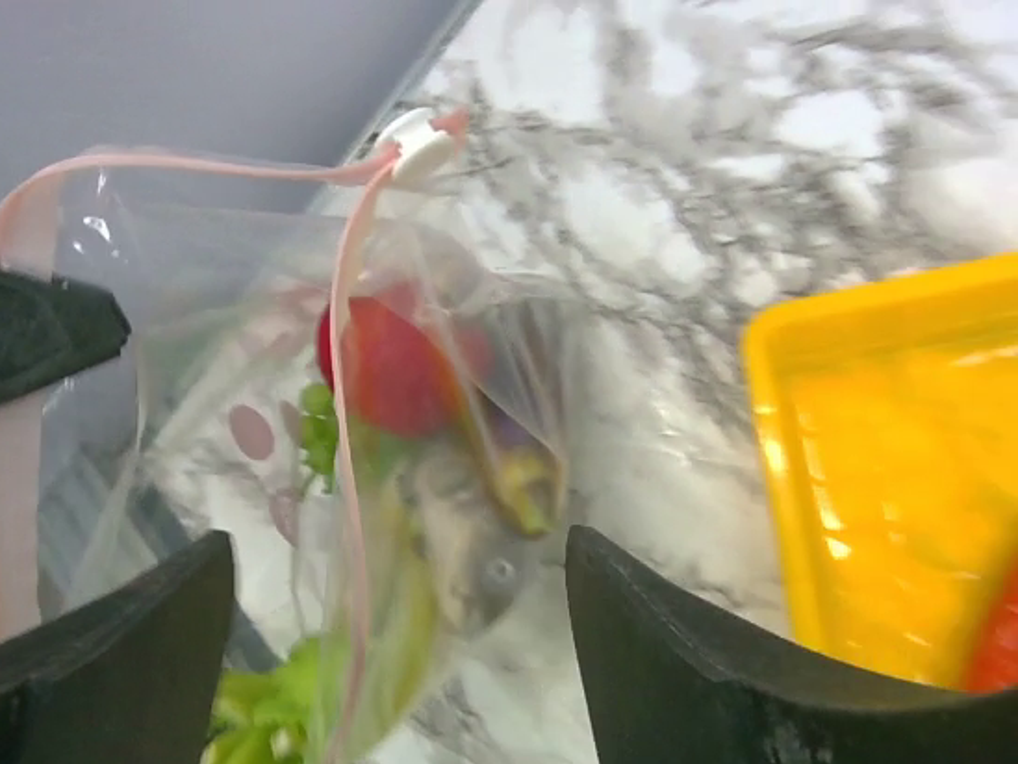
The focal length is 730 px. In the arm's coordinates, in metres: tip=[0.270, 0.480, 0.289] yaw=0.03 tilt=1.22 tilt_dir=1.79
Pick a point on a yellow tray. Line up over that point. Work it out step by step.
Yellow tray: pixel (954, 305)
Going straight down, the gripper lands at: (655, 619)
Offset right in the picture ~ 0.146 m
Offset up in the picture ~ 0.121 m
Picture right, in the arm's axes = (cos(yaw), sin(yaw)) = (cos(0.03), sin(0.03)) = (1.000, 0.030)
Picture up, in the arm's axes = (-sin(yaw), cos(yaw)) = (-0.030, 1.000)
Move = offset right * picture right + offset up * picture up = 0.146 * (1.000, 0.030) + 0.121 * (-0.030, 1.000) = (0.142, 0.125) m
New position = tip + move = (0.270, 0.480) + (0.142, 0.125) = (0.412, 0.605) m
Length of the move = sqrt(0.142**2 + 0.125**2) = 0.189 m
Already lined up (within 0.02 m)? 0.189 >= 0.02, so no
